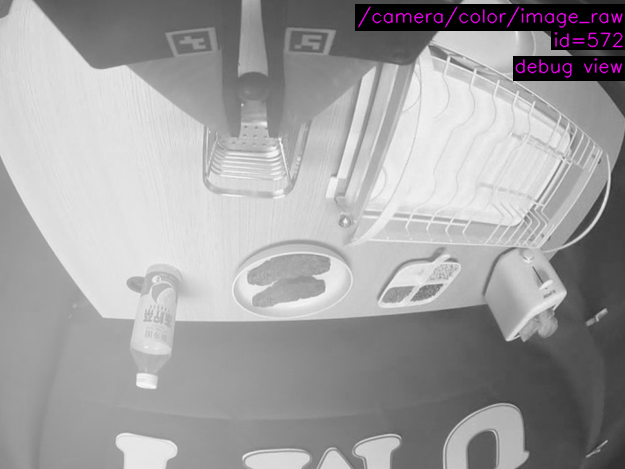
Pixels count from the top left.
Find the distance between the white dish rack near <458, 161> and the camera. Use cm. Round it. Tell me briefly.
It's about 34 cm away.
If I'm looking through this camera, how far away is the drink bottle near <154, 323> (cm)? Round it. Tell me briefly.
I'd say 34 cm.
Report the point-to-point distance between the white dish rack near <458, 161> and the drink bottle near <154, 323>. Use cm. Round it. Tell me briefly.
Best guess: 47 cm.
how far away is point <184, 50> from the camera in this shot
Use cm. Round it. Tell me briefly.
6 cm.
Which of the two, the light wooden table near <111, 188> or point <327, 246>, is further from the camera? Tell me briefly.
Probably point <327, 246>.
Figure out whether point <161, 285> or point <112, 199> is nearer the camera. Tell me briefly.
Point <112, 199> is nearer the lens.
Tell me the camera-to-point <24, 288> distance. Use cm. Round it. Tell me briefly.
Its depth is about 50 cm.
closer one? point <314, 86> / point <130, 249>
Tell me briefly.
I'd say point <314, 86>.
